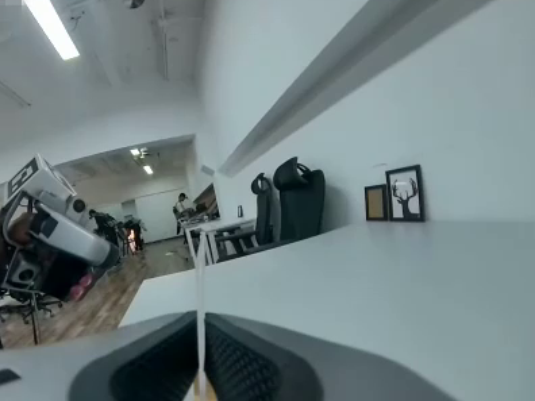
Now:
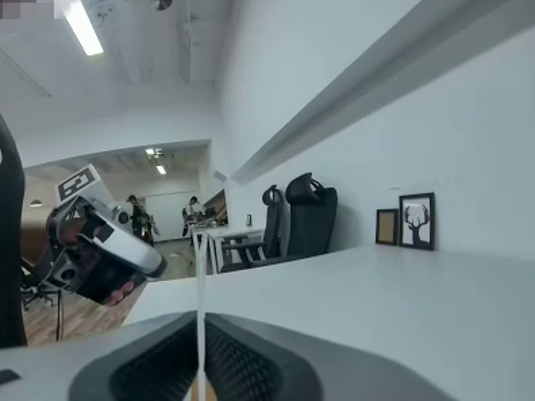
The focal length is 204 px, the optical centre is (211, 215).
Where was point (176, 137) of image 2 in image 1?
[159, 134]
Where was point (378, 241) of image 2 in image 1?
[369, 217]
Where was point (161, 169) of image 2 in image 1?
[148, 169]
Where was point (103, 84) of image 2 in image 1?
[82, 88]
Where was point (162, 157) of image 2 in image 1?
[148, 156]
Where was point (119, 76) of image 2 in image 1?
[97, 78]
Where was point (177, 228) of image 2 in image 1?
[170, 227]
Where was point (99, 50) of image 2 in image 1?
[75, 54]
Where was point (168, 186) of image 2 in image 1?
[156, 186]
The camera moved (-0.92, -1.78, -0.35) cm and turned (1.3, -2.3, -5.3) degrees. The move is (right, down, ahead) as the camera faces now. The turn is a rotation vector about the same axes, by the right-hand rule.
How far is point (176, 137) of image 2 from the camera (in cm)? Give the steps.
In image 1: (159, 134)
Lens distortion: small
Corrected for the turn = (159, 134) rotated by (-1.3, 2.3, 5.3) degrees = (175, 136)
Parallax in x = 175 - 176 = -1 px, too small to triangulate
Depth by eye ~ 276.8 cm
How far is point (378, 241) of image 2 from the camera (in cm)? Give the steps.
In image 1: (369, 217)
Lens distortion: too large to triangulate
Depth by eye ~ 73.2 cm
